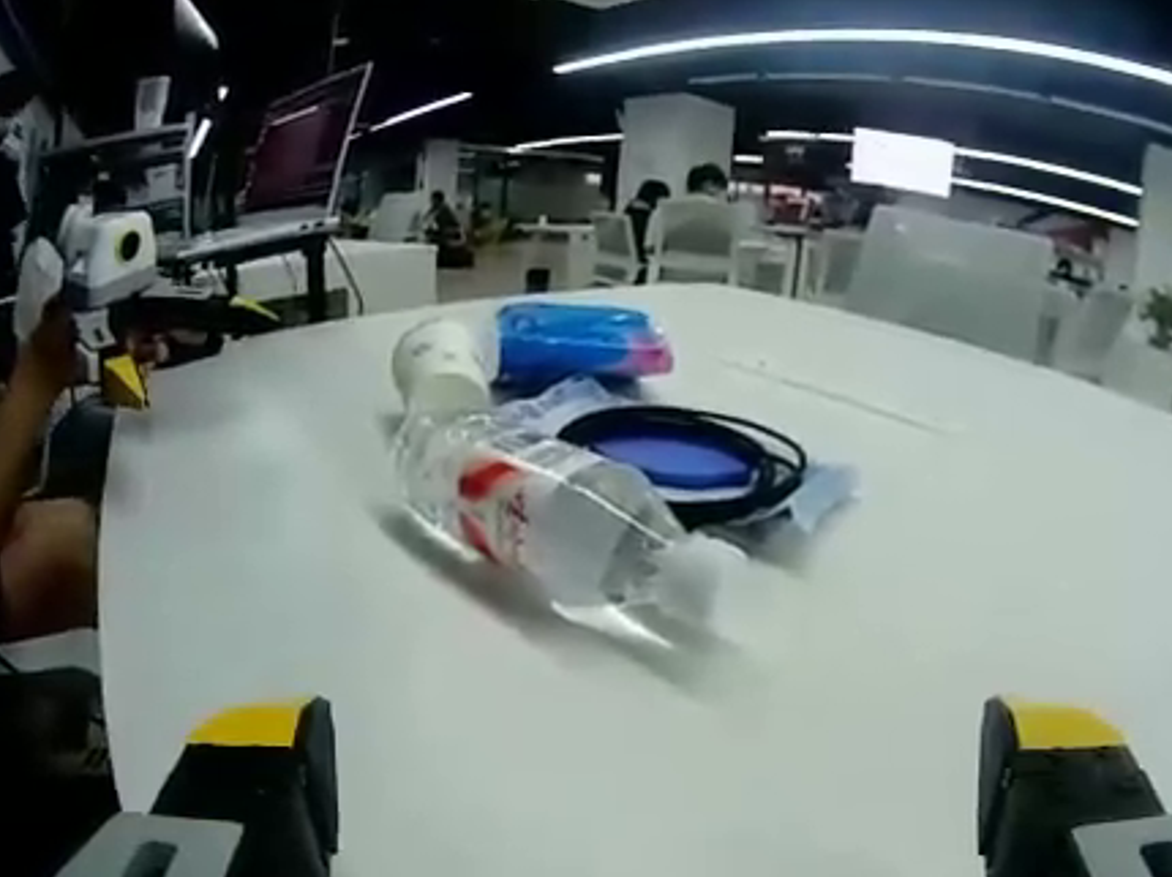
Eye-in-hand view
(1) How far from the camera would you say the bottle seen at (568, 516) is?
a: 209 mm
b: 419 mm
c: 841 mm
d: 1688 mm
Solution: a
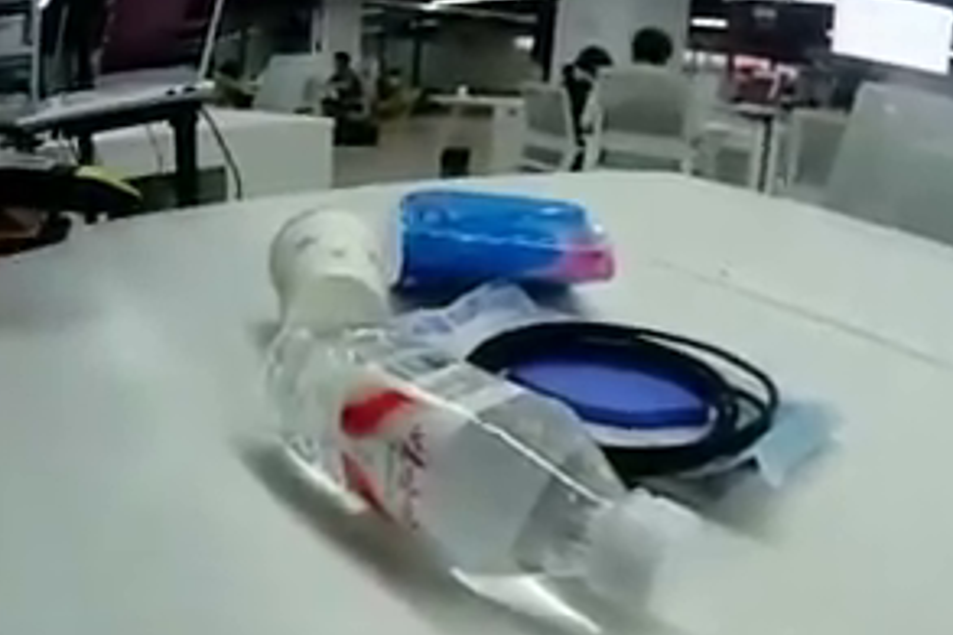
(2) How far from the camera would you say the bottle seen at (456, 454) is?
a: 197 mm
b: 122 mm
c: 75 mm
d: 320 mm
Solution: a
